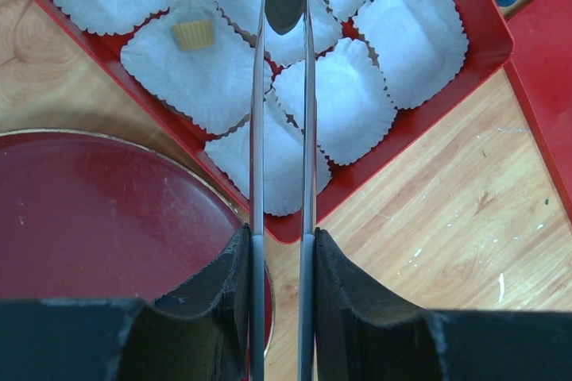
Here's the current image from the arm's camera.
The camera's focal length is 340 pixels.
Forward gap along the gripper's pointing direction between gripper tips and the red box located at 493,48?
Approximately 138 mm.
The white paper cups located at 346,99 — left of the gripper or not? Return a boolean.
False
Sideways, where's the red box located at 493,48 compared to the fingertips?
Right 138 mm.
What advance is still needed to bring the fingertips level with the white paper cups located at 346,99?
Approximately 141 mm.
